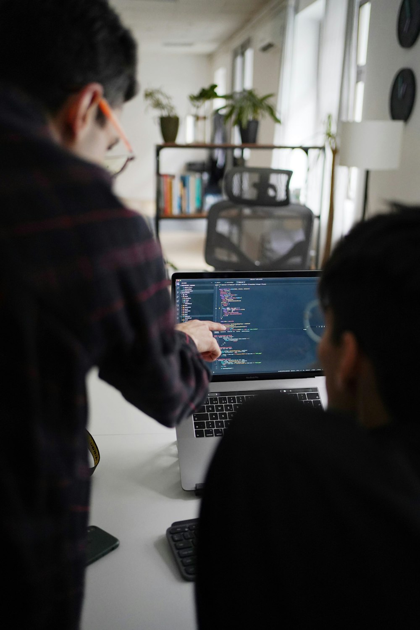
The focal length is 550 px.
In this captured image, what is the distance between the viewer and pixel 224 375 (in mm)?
1221

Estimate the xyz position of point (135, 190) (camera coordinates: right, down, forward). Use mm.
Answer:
(-1411, -2349, 10422)

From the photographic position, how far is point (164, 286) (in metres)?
0.65

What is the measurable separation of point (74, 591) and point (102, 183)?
1.49 ft

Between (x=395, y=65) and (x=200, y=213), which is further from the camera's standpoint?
(x=200, y=213)

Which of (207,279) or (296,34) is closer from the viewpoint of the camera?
(207,279)

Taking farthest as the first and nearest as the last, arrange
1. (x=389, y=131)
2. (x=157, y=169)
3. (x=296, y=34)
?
(x=296, y=34), (x=157, y=169), (x=389, y=131)

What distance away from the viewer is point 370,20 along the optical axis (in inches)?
147

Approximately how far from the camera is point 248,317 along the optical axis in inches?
47.3

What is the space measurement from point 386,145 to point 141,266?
273cm

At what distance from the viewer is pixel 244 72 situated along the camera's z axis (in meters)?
7.79

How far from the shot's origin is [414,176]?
10.5 ft

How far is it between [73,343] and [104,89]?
0.30m

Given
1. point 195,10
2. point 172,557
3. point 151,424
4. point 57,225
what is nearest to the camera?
point 57,225

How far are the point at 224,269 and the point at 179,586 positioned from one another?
2.62 metres

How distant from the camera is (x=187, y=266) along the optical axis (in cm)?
577

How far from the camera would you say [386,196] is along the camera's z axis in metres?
3.60

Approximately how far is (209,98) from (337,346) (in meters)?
3.99

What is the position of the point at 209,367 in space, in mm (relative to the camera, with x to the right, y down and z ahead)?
(0, 116, 1218)

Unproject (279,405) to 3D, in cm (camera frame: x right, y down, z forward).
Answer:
(6, 8, 50)

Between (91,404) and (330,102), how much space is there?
12.3 ft

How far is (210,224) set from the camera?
3.24 metres

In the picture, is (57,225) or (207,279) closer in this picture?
(57,225)
